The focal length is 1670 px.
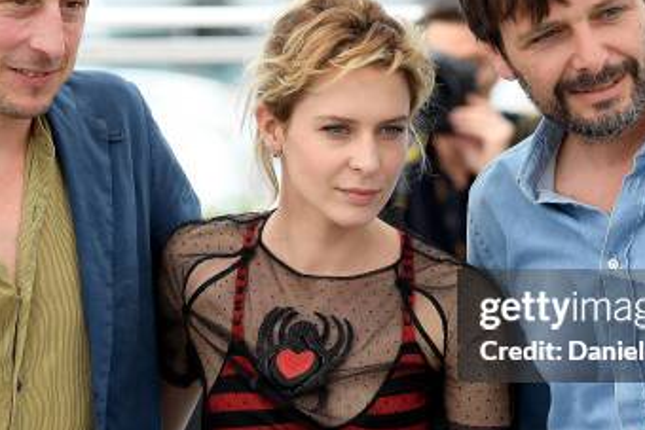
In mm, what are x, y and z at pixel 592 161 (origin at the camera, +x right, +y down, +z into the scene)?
(378, -74, 2329)

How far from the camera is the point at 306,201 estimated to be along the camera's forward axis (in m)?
2.42

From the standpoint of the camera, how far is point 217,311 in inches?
95.7

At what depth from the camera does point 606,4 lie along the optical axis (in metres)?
2.23

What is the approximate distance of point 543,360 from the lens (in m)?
2.32

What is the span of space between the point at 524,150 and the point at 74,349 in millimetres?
709

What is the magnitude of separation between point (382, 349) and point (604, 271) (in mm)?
330

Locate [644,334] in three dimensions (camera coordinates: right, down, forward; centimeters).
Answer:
(43, 16, 221)

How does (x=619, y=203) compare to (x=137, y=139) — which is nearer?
(x=619, y=203)

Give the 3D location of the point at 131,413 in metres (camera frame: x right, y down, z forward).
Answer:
(-0.28, 0.29, 2.45)

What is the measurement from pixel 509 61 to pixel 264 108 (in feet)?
1.21

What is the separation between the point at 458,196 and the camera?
4.26 m

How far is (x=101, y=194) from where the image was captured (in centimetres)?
250

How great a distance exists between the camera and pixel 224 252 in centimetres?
248

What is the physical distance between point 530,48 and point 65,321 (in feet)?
2.53

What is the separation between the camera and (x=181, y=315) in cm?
252

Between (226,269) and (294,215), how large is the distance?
129mm

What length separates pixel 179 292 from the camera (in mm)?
2510

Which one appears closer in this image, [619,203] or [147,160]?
[619,203]

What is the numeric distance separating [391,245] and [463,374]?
226 mm
